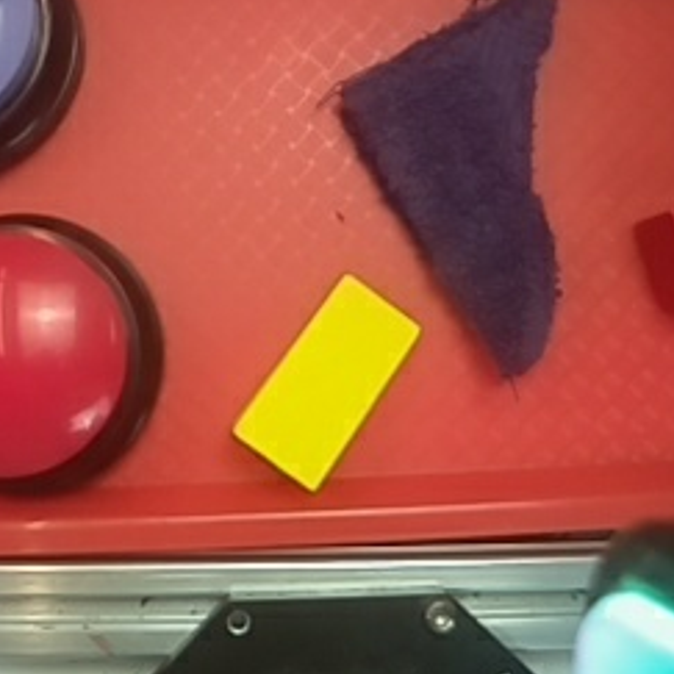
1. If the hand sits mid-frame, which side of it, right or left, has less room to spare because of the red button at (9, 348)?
left
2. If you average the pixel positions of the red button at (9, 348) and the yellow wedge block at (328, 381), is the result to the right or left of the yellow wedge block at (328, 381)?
left
